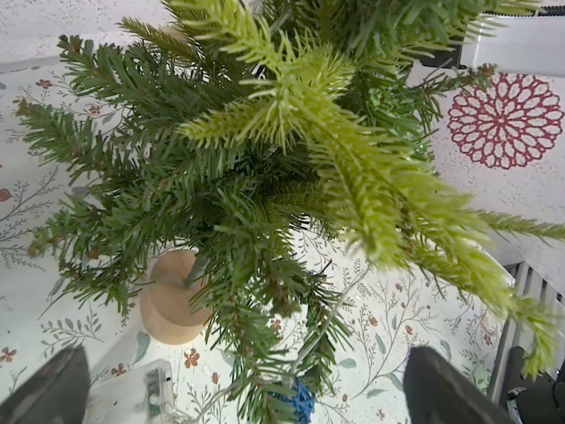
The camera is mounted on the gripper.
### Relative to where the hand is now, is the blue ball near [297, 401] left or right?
Looks like right.

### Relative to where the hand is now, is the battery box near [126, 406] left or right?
Looks like left.

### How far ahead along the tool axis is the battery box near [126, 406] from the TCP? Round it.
Around 11 cm forward.

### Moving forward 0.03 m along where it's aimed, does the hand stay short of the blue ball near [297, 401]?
Yes

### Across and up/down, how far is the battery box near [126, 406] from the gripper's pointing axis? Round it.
Move the gripper 10 cm left and 20 cm down.

